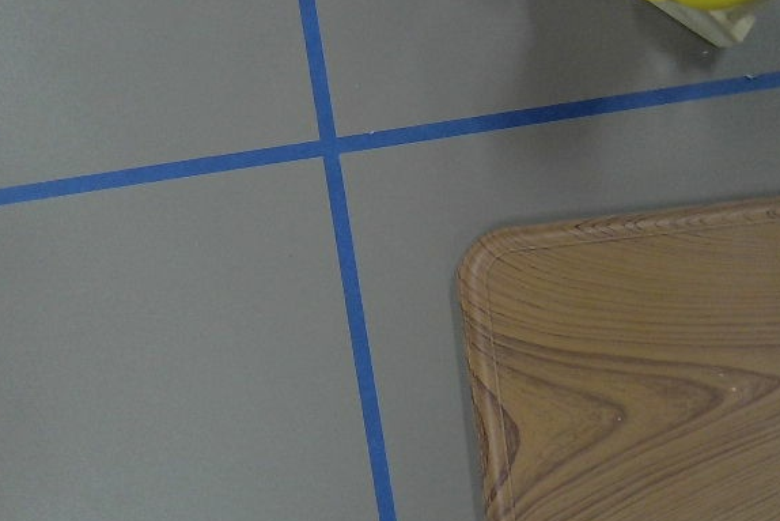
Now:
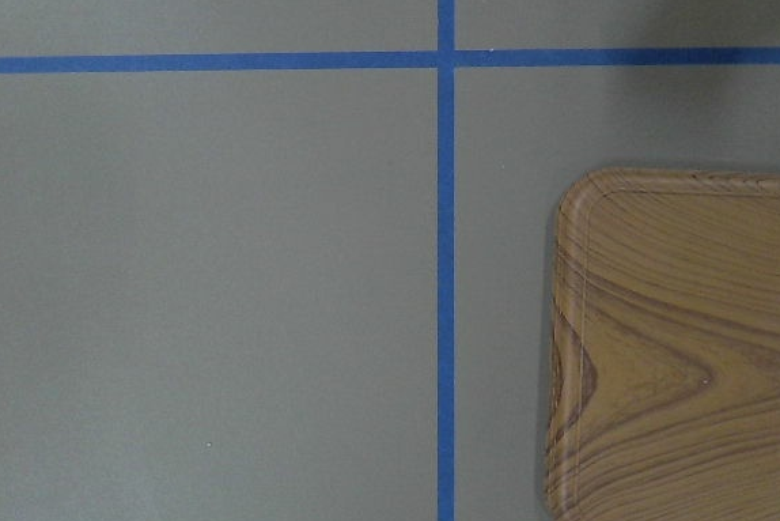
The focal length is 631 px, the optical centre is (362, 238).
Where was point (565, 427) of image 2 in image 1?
[498, 486]
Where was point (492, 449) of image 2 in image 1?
[433, 517]
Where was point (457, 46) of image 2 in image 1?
[338, 133]
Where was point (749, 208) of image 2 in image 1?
[631, 250]
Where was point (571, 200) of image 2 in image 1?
[468, 267]
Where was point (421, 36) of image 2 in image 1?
[302, 127]
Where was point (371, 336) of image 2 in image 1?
[299, 428]
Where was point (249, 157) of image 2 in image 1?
[150, 270]
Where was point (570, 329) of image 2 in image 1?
[486, 391]
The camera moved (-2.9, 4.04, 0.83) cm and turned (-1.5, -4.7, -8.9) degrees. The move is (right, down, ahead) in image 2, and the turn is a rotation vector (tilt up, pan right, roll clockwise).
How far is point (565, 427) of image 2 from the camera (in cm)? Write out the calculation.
In image 1: (498, 486)
Lens distortion: small
Corrected for the turn = (498, 486) rotated by (1.5, 4.7, 8.9) degrees = (512, 494)
Shift in y = 494 - 427 = 67 px
Pixels from centre = 494 - 238 = 256 px
Depth = (focal length * move down - pixels from centre * move ahead) / shift = (631 * 4.04 - 256 * 0.83) / 67 = (2549.24 - 212.48) / 67 = 2336.76 / 67 = 34.9 cm
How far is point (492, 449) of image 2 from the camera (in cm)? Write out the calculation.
In image 1: (433, 517)
Lens distortion: small
Corrected for the turn = (433, 517) rotated by (1.5, 4.7, 8.9) degrees = (442, 512)
Shift in y = 512 - 449 = 63 px
Pixels from centre = 512 - 238 = 274 px
Depth = (focal length * move down - pixels from centre * move ahead) / shift = (631 * 4.04 - 274 * 0.83) / 63 = (2549.24 - 227.42) / 63 = 2321.82 / 63 = 36.9 cm
